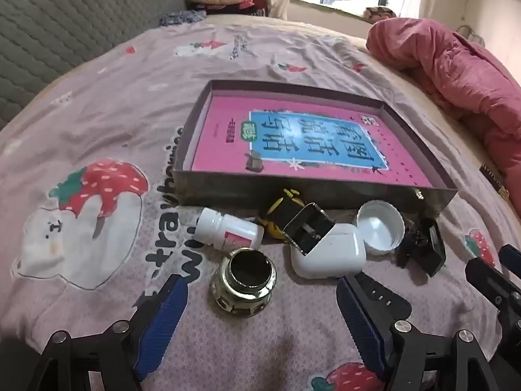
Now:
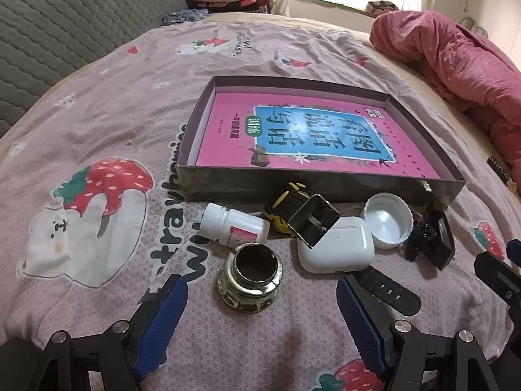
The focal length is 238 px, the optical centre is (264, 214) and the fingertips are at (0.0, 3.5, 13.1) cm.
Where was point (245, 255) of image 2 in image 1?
[240, 260]
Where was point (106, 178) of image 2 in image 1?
[102, 179]
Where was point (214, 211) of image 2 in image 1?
[209, 216]
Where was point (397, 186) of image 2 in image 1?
[389, 194]
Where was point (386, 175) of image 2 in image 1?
[378, 182]
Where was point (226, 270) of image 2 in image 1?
[220, 274]
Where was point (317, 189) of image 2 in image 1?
[311, 196]
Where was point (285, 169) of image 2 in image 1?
[279, 176]
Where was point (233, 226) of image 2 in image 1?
[228, 232]
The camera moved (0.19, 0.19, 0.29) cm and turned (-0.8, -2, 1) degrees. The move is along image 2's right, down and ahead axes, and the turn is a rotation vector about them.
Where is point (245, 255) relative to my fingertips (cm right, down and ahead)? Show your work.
Match in image 1: (240, 260)
Lens distortion: small
Corrected for the turn = (240, 260) rotated by (0.8, 2, -1) degrees = (249, 257)
Parallax in x = 249 - 245 = 4 px, too small to triangulate
Estimated depth ≈ 14.3 cm
Right of the camera = (x - centre x) × depth / focal length = (245 - 264) × 14.3 / 238 = -1.1 cm
Down from the camera = (y - centre y) × depth / focal length = (255 - 214) × 14.3 / 238 = 2.5 cm
From the fingertips = (right, down, depth) - fingertips = (-1.1, 2.5, 14.3) - (0.0, 3.5, 13.1) = (-1.1, -1.0, 1.2) cm
Between the fingers? maybe
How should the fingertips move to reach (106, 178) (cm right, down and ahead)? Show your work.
Match in image 1: (102, 179)
Lens distortion: too large to triangulate
Estimated depth ≈ 19.5 cm
Right of the camera ≈ -15.5 cm
Down from the camera ≈ -3.6 cm
From the fingertips = (right, down, depth) - fingertips = (-15.5, -3.6, 19.5) - (0.0, 3.5, 13.1) = (-15.5, -7.1, 6.4) cm
Between the fingers? no
